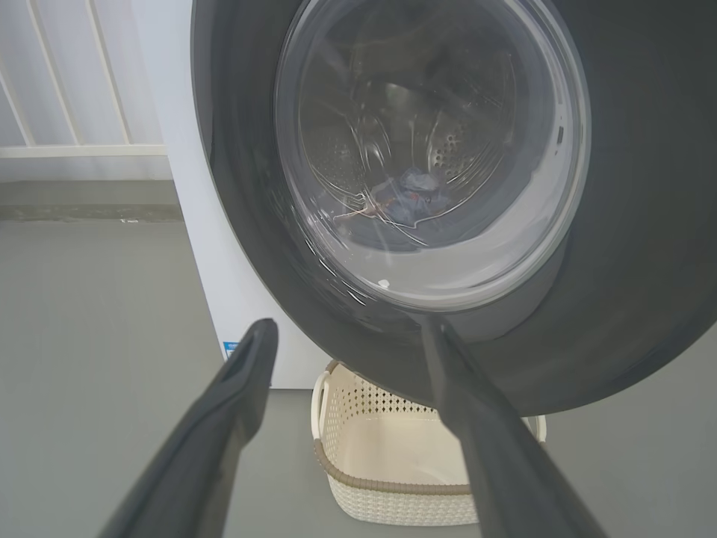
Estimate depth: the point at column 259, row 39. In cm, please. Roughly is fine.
About 34 cm.
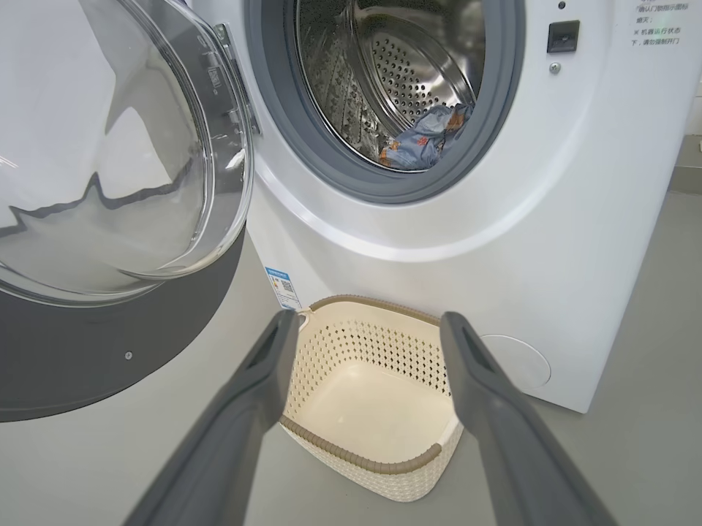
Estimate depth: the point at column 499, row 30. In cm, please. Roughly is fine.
About 28 cm.
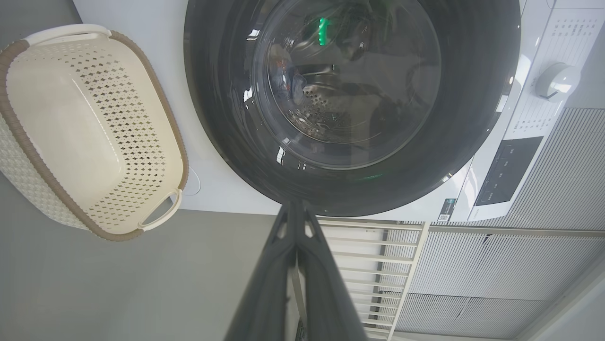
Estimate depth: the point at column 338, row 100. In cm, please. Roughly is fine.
About 39 cm.
